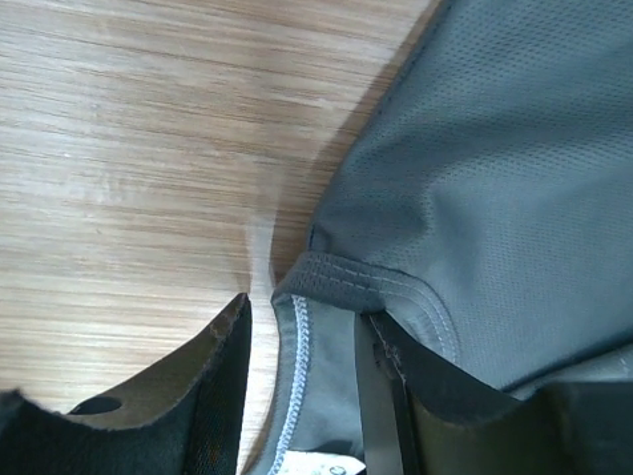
Question: Find the distance between the point at (x=426, y=39) and the point at (x=321, y=140). Measure in m.
Answer: About 0.033 metres.

Question: Find the distance between the point at (x=252, y=419) and the camera. Measure in m.
Answer: 0.188 metres.

Question: Find which of the point at (x=289, y=415) and the point at (x=426, y=39) lies farther from the camera.
Answer: The point at (x=289, y=415) is the more distant one.

